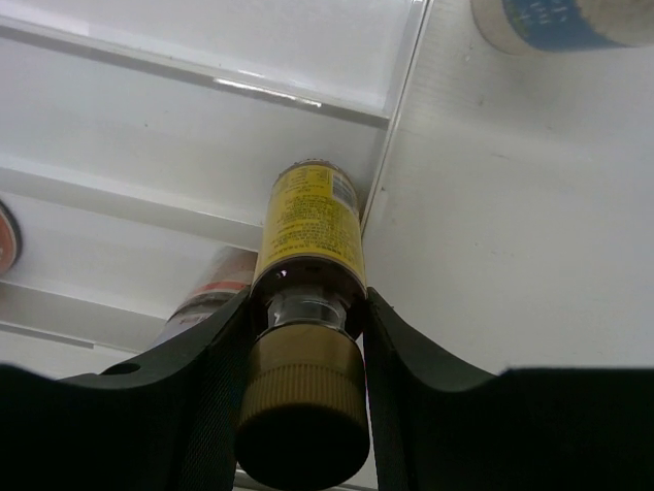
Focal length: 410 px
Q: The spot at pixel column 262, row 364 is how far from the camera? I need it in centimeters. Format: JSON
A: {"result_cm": 9.6}
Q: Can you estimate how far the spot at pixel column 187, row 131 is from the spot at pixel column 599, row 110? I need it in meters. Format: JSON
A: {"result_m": 0.224}
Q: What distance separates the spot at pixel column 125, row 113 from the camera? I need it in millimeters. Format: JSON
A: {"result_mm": 218}
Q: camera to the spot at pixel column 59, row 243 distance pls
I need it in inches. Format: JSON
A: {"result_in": 9.9}
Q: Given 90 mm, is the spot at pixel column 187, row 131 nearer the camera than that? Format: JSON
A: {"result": false}
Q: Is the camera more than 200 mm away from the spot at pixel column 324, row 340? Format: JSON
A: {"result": false}
